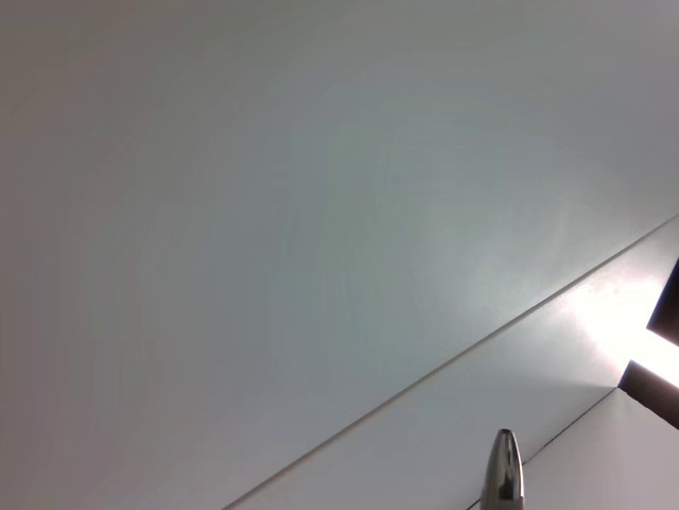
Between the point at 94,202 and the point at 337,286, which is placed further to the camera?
the point at 337,286

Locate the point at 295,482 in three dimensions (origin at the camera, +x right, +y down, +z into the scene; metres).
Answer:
(-0.032, 0.194, 0.559)

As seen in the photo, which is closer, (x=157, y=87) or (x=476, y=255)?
(x=157, y=87)

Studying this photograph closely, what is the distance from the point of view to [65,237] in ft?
1.03

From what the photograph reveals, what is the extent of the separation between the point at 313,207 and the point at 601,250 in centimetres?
43.8

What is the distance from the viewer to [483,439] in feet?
2.63

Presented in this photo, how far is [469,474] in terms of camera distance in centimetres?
85.1

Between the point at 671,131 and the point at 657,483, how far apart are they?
55.5cm

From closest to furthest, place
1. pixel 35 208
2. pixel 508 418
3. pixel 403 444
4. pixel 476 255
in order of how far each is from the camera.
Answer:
1. pixel 35 208
2. pixel 476 255
3. pixel 403 444
4. pixel 508 418

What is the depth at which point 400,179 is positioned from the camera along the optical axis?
0.44 metres

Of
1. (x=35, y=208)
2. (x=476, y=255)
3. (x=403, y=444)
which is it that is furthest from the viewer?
(x=403, y=444)

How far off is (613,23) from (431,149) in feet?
0.64

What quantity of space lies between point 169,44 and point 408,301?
0.30 meters

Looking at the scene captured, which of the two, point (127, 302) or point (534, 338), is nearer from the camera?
point (127, 302)

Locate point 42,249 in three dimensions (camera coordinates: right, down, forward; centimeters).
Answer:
(-13.8, -0.4, 31.2)

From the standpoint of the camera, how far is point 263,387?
46.5 cm

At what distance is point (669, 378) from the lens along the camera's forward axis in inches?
91.98

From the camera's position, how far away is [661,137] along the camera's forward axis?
26.14 inches

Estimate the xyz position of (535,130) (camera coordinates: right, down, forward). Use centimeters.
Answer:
(15.9, -10.0, 51.1)

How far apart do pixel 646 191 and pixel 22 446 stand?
2.124 ft

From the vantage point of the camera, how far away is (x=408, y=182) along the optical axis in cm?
44.8

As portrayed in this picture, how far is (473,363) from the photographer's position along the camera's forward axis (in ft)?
2.18

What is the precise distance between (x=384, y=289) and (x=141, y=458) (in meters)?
0.21
